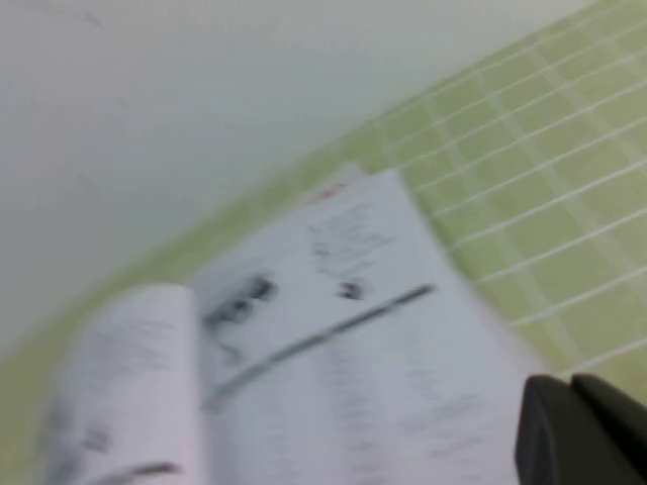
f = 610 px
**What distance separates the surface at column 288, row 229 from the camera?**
About 20.1 in.

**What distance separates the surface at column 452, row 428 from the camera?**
About 12.1 in.

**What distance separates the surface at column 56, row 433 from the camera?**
About 19.3 in.

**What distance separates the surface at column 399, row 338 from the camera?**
About 14.3 in.

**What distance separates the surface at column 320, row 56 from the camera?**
About 22.3 in.

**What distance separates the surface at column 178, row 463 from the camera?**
About 15.8 in.

